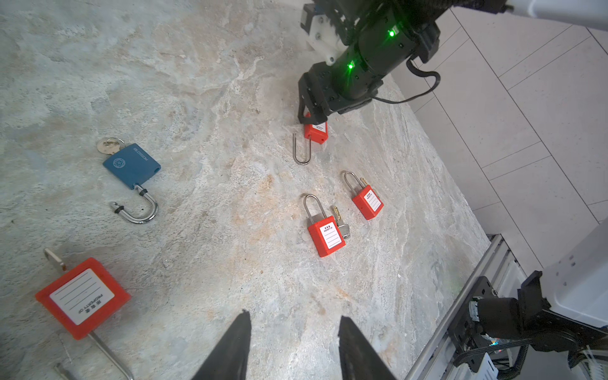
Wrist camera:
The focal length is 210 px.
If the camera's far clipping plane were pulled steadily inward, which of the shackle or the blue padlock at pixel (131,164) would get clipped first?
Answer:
the shackle
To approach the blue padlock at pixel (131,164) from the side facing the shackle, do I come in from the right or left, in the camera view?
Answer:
right
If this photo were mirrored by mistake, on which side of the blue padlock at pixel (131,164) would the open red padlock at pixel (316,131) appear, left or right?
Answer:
left
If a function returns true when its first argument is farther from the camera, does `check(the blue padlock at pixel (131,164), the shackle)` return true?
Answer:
no
